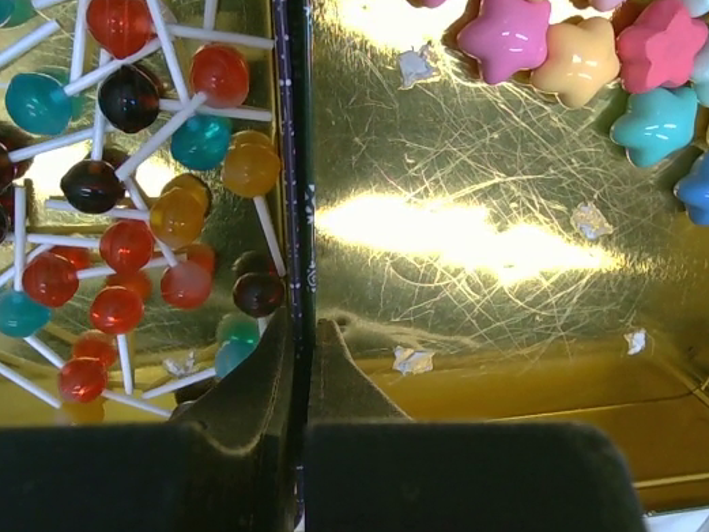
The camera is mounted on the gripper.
| the surface at (151,195) camera distance | 14.7 cm |
| line length the surface at (637,441) to the surface at (573,385) | 2.8 cm |
| the surface at (637,441) camera depth | 19.2 cm |
| camera depth of the surface at (174,148) | 13.5 cm |
| the surface at (532,121) → the surface at (476,331) length | 7.4 cm |
| the surface at (110,358) or the surface at (573,385) nearer camera | The surface at (110,358) |
| the surface at (151,195)–the surface at (174,148) distance | 1.9 cm |
